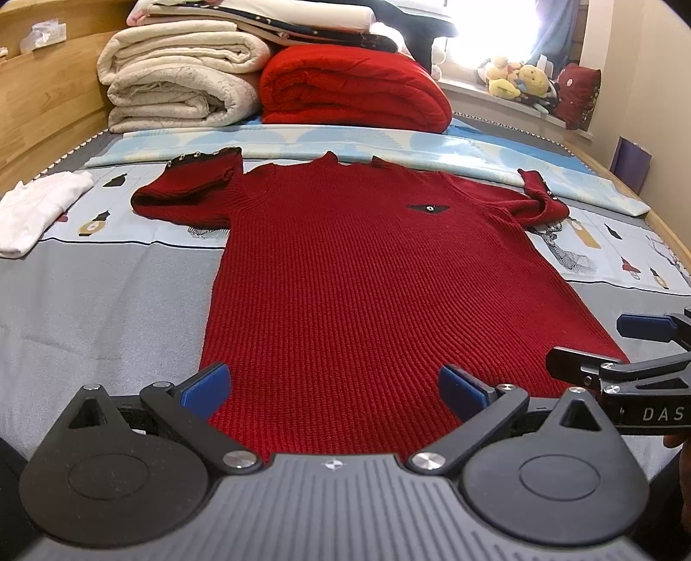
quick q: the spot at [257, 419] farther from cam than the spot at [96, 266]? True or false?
false
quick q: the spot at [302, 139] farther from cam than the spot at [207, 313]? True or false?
true
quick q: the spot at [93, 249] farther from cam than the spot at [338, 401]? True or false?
true
